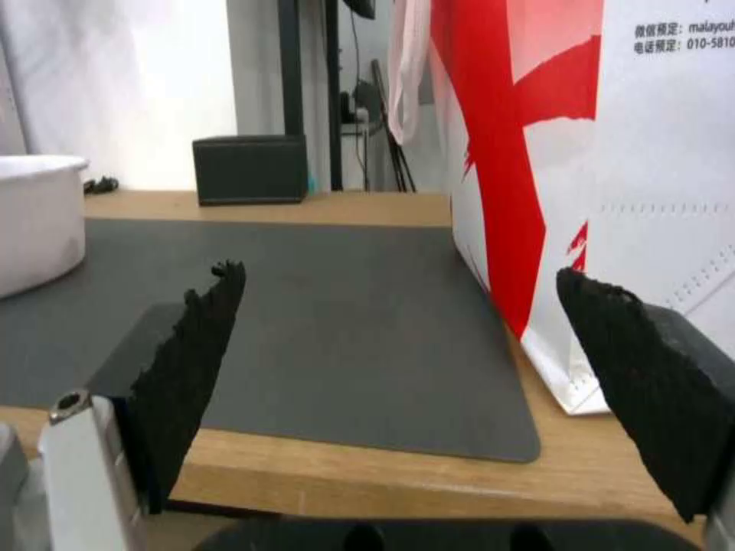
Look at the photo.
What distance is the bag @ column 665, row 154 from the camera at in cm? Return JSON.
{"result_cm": 19.2}
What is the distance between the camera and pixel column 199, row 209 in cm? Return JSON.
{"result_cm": 72.3}
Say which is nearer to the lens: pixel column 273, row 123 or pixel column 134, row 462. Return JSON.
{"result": "pixel column 134, row 462"}
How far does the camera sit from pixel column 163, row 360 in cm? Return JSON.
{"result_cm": 8.5}
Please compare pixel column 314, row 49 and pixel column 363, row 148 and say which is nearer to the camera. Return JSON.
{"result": "pixel column 314, row 49"}
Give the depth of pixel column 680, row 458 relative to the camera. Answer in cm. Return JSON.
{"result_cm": 8.1}
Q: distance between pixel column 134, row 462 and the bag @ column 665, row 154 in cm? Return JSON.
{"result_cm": 24.5}
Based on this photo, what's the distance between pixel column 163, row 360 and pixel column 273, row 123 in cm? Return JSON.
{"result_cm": 100.8}
